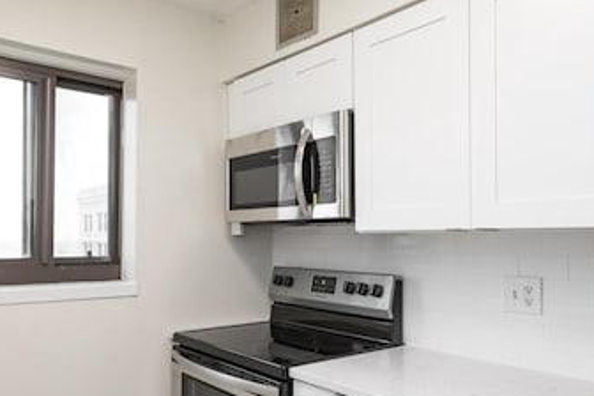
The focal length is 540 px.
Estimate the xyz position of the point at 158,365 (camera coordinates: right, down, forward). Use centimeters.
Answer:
(-62, 74, 231)

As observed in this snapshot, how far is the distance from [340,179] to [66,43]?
1.21 m

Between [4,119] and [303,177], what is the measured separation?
48.0 inches

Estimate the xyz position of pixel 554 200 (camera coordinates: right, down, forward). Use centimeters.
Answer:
(66, 1, 149)

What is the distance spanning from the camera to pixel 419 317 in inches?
84.3

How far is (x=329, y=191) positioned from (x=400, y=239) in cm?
40

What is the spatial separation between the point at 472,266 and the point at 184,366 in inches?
47.8

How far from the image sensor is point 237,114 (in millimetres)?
2536

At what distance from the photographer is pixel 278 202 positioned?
2.19 metres

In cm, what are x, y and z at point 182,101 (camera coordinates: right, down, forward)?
(-53, -44, 248)

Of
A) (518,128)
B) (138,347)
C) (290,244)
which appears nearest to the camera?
(518,128)

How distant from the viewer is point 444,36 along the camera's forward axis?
1753 millimetres

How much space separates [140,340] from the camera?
2.26 meters

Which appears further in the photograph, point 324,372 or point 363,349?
point 363,349

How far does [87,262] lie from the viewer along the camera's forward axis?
7.40 feet

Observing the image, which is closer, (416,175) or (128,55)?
(416,175)

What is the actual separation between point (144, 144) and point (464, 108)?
4.34 feet

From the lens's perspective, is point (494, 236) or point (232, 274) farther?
point (232, 274)

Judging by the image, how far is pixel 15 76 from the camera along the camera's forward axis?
6.93ft

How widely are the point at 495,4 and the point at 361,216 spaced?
77 centimetres

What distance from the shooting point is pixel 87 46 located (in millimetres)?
2183

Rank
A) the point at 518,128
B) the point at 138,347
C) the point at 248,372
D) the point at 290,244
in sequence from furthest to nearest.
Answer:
the point at 290,244, the point at 138,347, the point at 248,372, the point at 518,128

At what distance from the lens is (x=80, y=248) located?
7.47ft
